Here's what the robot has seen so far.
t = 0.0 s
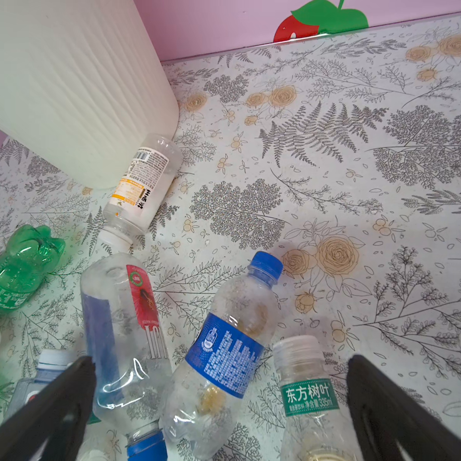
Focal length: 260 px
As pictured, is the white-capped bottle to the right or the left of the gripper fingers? Right.
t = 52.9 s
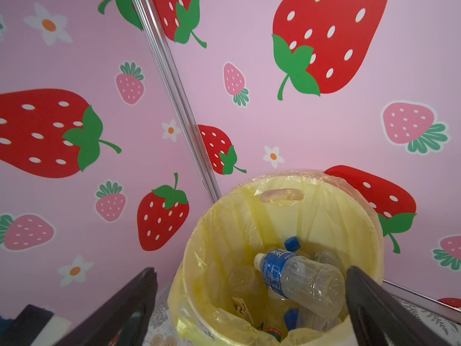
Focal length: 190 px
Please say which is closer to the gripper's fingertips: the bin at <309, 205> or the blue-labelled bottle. The blue-labelled bottle.
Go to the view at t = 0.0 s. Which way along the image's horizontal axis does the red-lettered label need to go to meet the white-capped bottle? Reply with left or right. Right.
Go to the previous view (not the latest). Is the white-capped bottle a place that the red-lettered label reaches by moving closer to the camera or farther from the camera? Closer.
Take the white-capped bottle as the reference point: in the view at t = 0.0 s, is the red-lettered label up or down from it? Up.
